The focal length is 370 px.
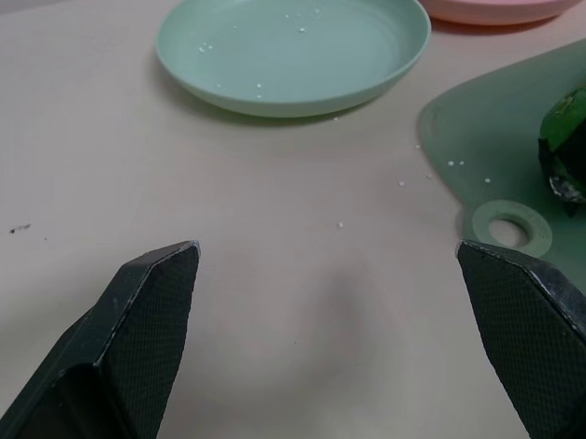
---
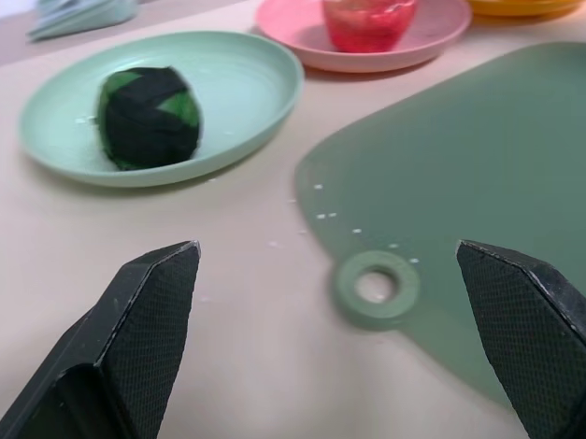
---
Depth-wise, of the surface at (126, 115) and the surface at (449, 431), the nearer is the surface at (449, 431).
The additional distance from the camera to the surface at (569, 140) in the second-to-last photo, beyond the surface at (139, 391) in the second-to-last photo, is nine centimetres.
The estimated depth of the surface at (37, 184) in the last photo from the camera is twenty-three centimetres.
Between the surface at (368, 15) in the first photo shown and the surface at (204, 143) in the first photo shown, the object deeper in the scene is the surface at (368, 15) in the first photo shown.
